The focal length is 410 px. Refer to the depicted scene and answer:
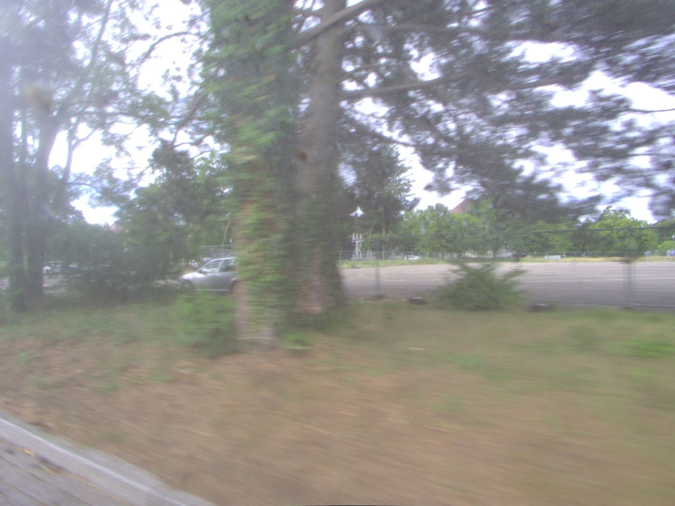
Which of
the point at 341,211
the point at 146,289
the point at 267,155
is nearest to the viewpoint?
the point at 267,155

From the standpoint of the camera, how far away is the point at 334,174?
777 centimetres

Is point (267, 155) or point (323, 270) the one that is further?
point (323, 270)

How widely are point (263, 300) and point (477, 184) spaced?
11.4 m

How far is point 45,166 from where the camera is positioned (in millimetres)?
12005

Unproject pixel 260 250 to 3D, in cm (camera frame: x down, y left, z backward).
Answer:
(-3, 89, -482)

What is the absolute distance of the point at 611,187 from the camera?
7.91 m

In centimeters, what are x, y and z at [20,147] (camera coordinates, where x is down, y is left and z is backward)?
(-255, 799, -1073)

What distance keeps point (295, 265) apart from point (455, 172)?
10277 millimetres

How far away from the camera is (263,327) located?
4.83 meters

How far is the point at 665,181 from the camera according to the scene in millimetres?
7265

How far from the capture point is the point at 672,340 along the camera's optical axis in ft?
16.5

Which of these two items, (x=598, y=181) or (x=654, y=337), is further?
(x=598, y=181)

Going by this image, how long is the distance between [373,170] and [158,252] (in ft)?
23.4

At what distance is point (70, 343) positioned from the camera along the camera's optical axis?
20.6 feet

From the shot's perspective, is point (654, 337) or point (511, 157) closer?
point (654, 337)

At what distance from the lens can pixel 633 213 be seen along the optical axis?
757 centimetres

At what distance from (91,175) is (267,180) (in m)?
12.7

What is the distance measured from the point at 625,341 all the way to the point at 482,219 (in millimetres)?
7166

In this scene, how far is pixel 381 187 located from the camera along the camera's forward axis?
14454 millimetres

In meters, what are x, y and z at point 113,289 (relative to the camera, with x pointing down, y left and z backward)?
(1.03, 6.44, -12.11)

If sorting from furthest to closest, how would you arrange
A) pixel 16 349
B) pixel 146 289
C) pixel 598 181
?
pixel 146 289 → pixel 598 181 → pixel 16 349

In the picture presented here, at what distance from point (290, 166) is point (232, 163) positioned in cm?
96
